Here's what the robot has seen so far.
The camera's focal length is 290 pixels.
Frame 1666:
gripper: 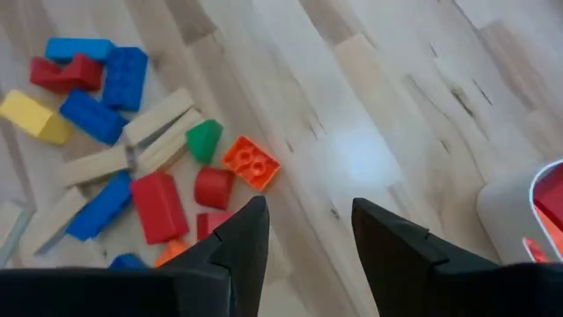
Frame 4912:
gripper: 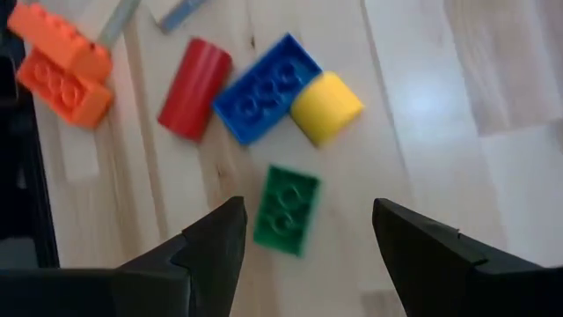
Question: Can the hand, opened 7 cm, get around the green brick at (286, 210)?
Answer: yes

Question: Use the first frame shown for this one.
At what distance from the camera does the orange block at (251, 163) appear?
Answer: roughly 26.2 cm

